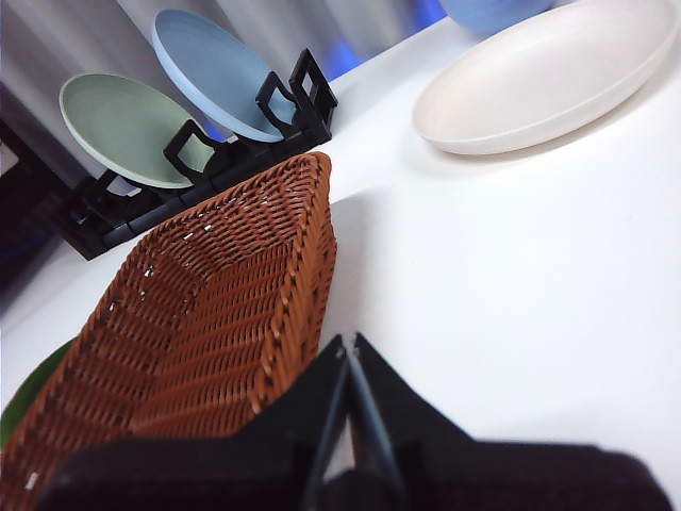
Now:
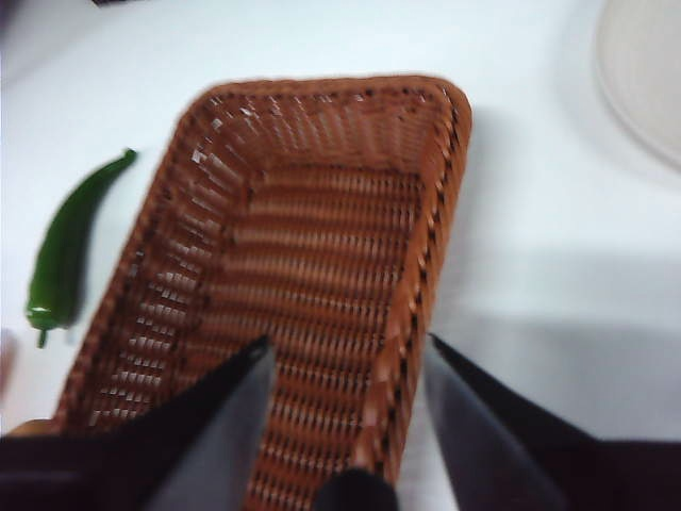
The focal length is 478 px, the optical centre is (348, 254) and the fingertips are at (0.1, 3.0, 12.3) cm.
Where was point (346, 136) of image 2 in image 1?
[258, 224]
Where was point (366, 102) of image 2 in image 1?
[265, 188]
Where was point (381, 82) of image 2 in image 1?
[272, 168]
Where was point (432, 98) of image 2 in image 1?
[305, 162]
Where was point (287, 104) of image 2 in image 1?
[212, 214]
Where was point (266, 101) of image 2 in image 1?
[197, 219]
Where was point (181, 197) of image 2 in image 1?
[132, 299]
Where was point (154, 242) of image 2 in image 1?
[105, 329]
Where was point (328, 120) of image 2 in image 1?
[243, 217]
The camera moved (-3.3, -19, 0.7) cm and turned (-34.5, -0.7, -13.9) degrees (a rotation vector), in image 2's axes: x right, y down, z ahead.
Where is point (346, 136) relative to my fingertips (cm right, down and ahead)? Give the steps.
Same point in image 1: (258, 224)
Lens distortion: small
With the camera's turn undone = (258, 224) rotated by (34.5, 0.7, 13.9) degrees = (295, -147)
Disparity in y = -147 − 136 = -283 px
Pixels from centre = -147 − 254 = -401 px
Depth = (focal length × move down − pixels from centre × move ahead) / disparity = (478 × (-19) − (-401) × 0.7) / (-283) = (-9082 − (-280.7)) / (-283) = -8801.3 / (-283) = 31.1 cm
Right of the camera = (x − centre x) × depth / focal length = (346 − 348) × 31.1 / 478 = -0.1 cm
Down from the camera = (y − centre y) × depth / focal length = (136 − 254) × 31.1 / 478 = -7.7 cm
Offset = (right, down, depth) − fingertips = (-0.1, -7.7, 31.1) − (0.1, 3.0, 12.3) = (-0.2, -10.7, 18.8) cm
Between the fingers? no
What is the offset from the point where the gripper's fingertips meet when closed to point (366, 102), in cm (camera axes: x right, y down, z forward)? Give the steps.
Same point in image 1: (265, 188)
Lens distortion: small
With the camera's turn undone = (265, 188) rotated by (34.5, 0.7, 13.9) degrees = (312, -206)
Disparity in y = -206 − 102 = -308 px
Pixels from centre = -206 − 254 = -460 px
Depth = (focal length × move down − pixels from centre × move ahead) / disparity = (478 × (-19) − (-460) × 0.7) / (-308) = (-9082 − (-322)) / (-308) = -8760 / (-308) = 28.4 cm
Right of the camera = (x − centre x) × depth / focal length = (366 − 348) × 28.4 / 478 = 1.1 cm
Down from the camera = (y − centre y) × depth / focal length = (102 − 254) × 28.4 / 478 = -9.0 cm
Offset = (right, down, depth) − fingertips = (1.1, -9.0, 28.4) − (0.1, 3.0, 12.3) = (1.0, -12.0, 16.1) cm
Between the fingers? no
